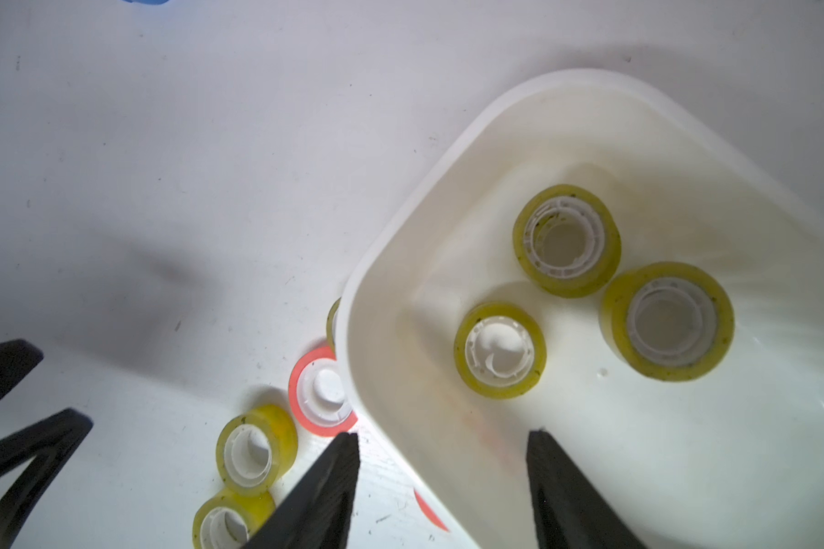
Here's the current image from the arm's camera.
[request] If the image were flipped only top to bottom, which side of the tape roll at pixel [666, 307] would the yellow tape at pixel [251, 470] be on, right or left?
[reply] left
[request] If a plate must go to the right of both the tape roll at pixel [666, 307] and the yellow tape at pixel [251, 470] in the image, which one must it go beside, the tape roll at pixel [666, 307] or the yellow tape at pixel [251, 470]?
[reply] the tape roll
